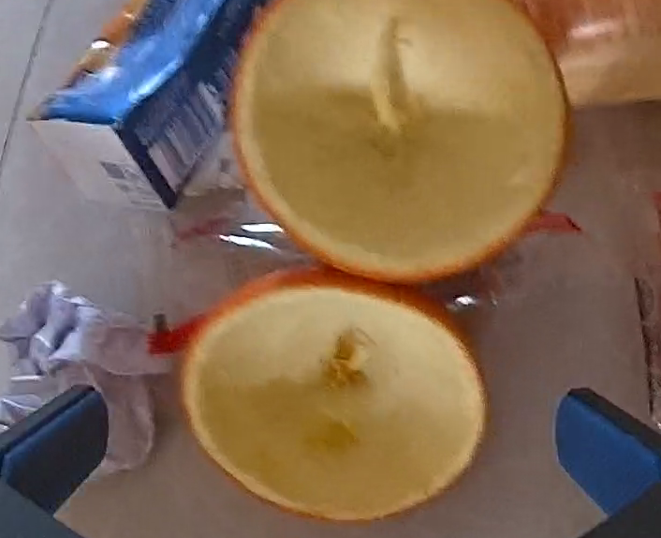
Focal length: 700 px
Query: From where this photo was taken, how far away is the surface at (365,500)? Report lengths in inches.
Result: 7.1
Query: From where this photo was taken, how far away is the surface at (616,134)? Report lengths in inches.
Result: 7.8
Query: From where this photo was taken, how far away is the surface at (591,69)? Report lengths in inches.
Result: 6.9
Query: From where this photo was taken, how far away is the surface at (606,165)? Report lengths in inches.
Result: 7.7
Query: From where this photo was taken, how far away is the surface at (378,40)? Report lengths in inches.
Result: 6.3
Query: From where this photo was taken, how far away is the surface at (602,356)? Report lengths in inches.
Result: 7.2
